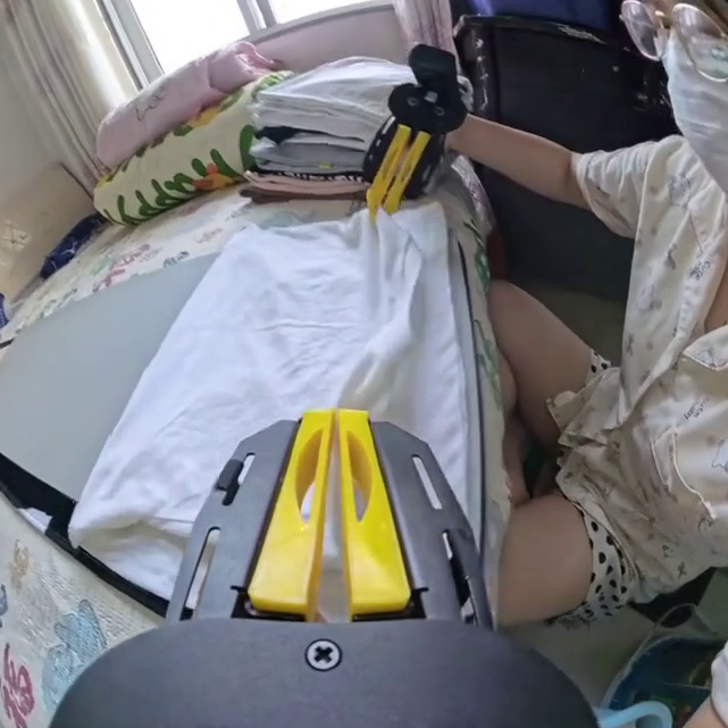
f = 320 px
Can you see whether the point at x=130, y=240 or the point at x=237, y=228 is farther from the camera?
The point at x=130, y=240.
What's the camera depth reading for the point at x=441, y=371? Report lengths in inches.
Around 15.7 inches.
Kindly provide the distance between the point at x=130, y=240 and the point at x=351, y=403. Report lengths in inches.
Around 68.7 inches.
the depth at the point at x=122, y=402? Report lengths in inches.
Around 18.7 inches.
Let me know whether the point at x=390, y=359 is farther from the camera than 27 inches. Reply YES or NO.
NO.
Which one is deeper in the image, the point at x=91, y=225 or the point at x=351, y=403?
The point at x=91, y=225.
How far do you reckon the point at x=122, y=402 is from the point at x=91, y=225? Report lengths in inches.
Around 112.9 inches.
